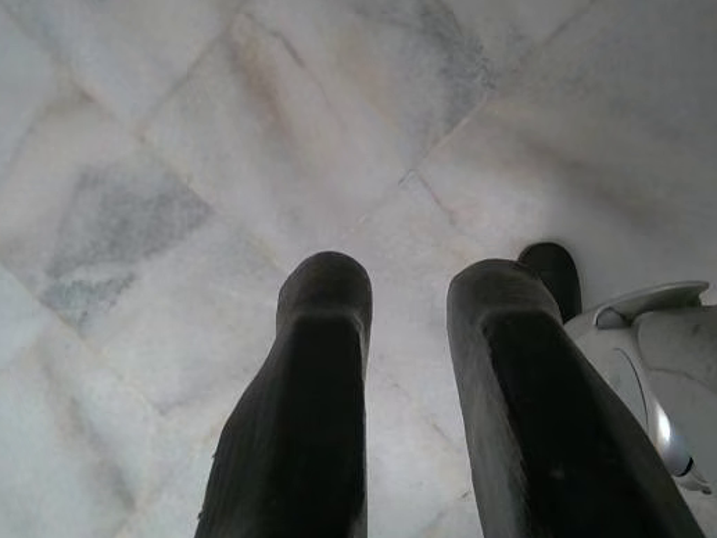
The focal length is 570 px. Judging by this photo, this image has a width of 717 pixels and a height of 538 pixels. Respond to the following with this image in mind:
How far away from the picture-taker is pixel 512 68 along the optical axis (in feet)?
1.963

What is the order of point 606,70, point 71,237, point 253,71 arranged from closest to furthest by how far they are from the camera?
1. point 606,70
2. point 253,71
3. point 71,237

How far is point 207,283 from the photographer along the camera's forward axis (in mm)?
678

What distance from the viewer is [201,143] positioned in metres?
0.659

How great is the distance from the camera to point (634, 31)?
578 mm

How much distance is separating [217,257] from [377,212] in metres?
0.197

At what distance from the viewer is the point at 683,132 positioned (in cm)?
57.4

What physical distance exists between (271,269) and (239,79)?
218 mm

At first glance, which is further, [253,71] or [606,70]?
[253,71]

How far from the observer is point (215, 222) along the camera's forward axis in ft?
2.187

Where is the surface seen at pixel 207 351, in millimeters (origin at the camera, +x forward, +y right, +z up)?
(688, -180, -98)

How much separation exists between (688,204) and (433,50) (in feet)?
1.020

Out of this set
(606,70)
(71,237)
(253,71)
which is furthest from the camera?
(71,237)

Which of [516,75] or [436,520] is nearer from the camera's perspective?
[516,75]

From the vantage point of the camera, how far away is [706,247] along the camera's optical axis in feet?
1.910

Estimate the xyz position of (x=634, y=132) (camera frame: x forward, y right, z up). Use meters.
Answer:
(0.582, 0.285, 0.141)

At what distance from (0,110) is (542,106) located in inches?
25.14

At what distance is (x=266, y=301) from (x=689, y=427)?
0.506m

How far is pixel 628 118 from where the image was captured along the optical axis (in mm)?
582

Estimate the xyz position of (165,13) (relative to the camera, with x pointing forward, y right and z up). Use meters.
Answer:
(0.652, -0.221, 0.294)

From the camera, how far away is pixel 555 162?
0.596 m

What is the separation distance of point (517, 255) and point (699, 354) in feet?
1.310

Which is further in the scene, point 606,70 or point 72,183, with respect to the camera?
point 72,183
